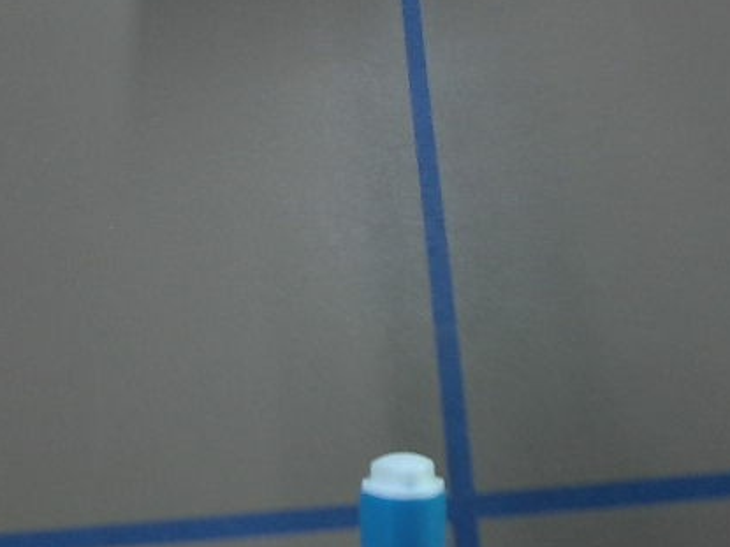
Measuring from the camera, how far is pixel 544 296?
37.0 centimetres

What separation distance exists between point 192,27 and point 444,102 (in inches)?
6.43

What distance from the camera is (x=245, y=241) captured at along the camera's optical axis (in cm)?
40.4

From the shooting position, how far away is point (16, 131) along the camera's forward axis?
0.457 metres

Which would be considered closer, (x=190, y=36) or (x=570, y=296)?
(x=570, y=296)

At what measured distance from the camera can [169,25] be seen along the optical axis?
1.566 ft

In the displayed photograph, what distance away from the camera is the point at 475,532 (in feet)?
1.082

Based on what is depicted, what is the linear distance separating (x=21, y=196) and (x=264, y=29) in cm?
16.6

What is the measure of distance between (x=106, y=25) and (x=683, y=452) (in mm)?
393

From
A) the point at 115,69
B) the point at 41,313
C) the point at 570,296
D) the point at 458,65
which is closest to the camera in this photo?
the point at 570,296

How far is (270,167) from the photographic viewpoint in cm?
42.1

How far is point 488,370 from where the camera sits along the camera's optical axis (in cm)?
35.8

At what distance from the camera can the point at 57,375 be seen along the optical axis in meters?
0.385

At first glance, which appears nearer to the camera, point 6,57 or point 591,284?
point 591,284

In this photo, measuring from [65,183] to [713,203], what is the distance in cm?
32.8

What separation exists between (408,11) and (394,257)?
0.518 ft

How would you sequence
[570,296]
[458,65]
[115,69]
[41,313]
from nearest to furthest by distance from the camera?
1. [570,296]
2. [41,313]
3. [458,65]
4. [115,69]

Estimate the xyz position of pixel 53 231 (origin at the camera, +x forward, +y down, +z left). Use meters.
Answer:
(0.422, -0.022, 0.165)

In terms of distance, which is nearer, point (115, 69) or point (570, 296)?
point (570, 296)

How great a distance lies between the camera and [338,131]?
16.78 inches

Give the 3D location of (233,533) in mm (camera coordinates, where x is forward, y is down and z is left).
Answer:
(342, 108, 55)

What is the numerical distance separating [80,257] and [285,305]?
115mm

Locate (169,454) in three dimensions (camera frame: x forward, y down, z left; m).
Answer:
(0.360, 0.080, 0.086)
